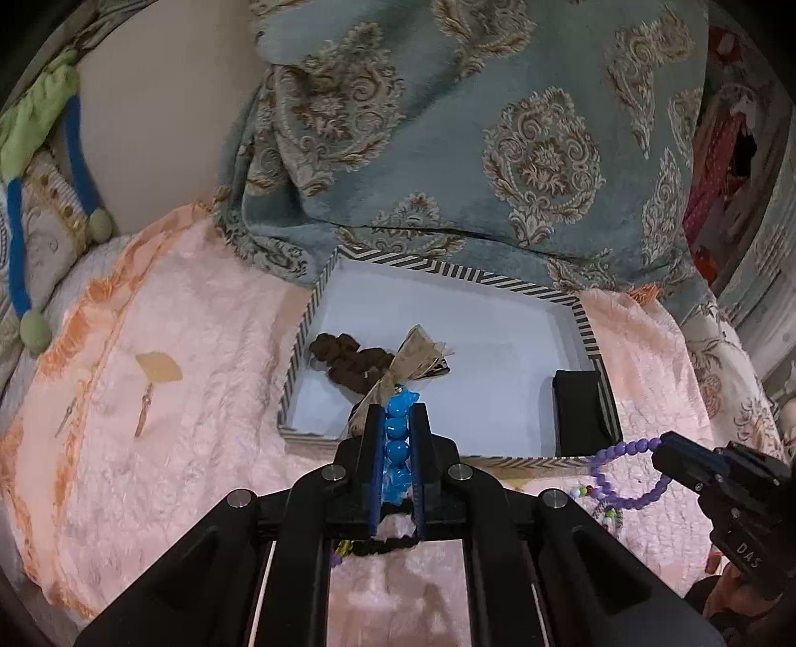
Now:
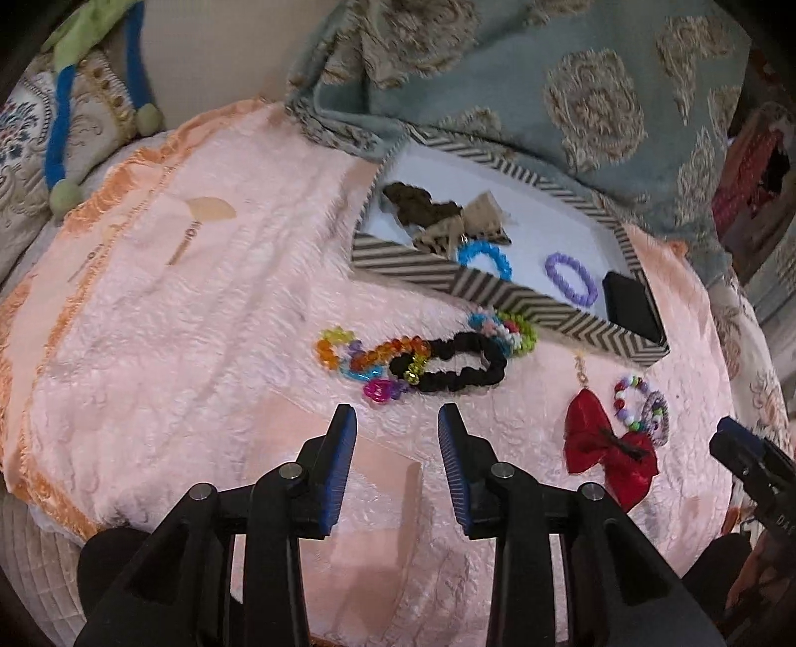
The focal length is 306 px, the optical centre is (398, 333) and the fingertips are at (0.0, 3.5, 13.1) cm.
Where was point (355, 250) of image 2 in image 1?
[284, 435]
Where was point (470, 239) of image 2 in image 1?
[404, 385]
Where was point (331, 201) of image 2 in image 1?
[261, 364]
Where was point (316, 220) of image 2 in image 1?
[248, 394]
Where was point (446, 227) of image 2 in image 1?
[376, 395]
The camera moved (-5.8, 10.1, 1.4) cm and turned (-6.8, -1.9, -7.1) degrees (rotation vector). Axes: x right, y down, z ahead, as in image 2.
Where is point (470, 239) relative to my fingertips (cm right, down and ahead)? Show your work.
In image 1: (404, 385)
Lens distortion: small
Corrected for the turn = (404, 385) rotated by (6.8, 1.9, 7.1) degrees = (410, 349)
Parallax in y = 349 − 239 = 110 px
Pixels from centre = 349 − 333 = 16 px
Depth = (focal length × move down − pixels from centre × move ahead) ÷ parallax = (306 × 10.1 − 16 × 1.4) ÷ 110 = (3090.6 − 22.4) ÷ 110 = 3068.2 ÷ 110 = 27.9 cm
Right of the camera ≈ 7.0 cm
Down from the camera ≈ -9.1 cm
From the fingertips = (right, down, depth) − fingertips = (7.0, -9.1, 27.9) − (0.0, 3.5, 13.1) = (7.0, -12.6, 14.8) cm
If I closed now, would that point be between the fingertips? no
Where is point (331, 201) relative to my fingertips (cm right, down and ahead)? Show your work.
In image 1: (261, 364)
Lens distortion: too large to triangulate
Estimated depth ≈ 25.2 cm
Right of the camera ≈ -6.0 cm
Down from the camera ≈ -11.8 cm
From the fingertips = (right, down, depth) − fingertips = (-6.0, -11.8, 25.2) − (0.0, 3.5, 13.1) = (-6.0, -15.3, 12.1) cm
If I closed now, would that point be between the fingertips? no
